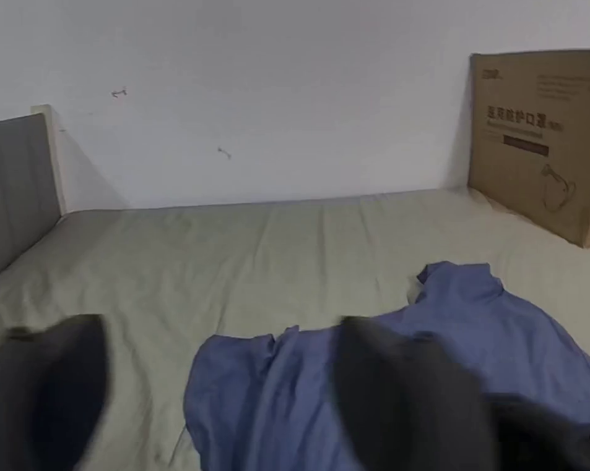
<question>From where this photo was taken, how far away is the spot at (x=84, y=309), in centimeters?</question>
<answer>It's about 55.6 centimeters away.</answer>
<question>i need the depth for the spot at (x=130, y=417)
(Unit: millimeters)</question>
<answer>It's about 369 millimeters away.</answer>
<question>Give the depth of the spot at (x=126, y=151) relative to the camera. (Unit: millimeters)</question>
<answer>About 1030 millimeters from the camera.</answer>
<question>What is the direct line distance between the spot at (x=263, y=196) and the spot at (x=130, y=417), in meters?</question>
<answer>approx 0.882 meters</answer>
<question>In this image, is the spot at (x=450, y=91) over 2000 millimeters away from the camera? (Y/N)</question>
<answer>N</answer>
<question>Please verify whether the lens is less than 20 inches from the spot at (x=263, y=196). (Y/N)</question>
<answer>N</answer>
